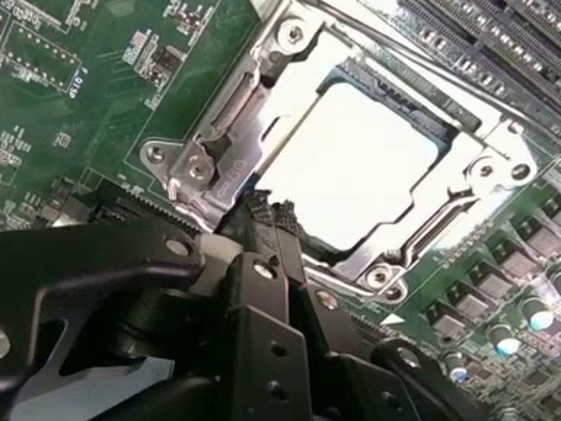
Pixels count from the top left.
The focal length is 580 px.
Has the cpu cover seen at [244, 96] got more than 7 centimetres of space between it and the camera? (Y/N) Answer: Y
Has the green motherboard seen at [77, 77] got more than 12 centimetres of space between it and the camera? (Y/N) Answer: Y
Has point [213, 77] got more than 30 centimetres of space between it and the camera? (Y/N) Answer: N
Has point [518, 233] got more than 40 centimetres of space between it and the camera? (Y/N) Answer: N
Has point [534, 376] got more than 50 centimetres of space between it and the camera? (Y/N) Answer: N
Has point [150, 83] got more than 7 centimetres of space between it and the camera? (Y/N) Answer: Y
